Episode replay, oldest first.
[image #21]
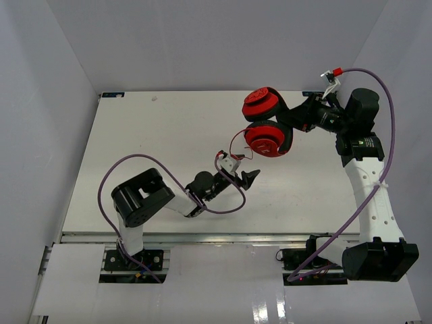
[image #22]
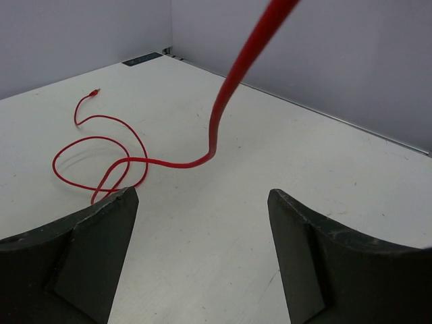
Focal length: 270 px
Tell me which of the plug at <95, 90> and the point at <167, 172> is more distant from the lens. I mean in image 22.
The plug at <95, 90>
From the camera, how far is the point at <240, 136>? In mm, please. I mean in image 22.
437mm
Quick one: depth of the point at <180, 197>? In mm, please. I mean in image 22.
334mm
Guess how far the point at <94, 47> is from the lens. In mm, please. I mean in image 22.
576mm
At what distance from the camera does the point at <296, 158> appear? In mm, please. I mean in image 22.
404mm
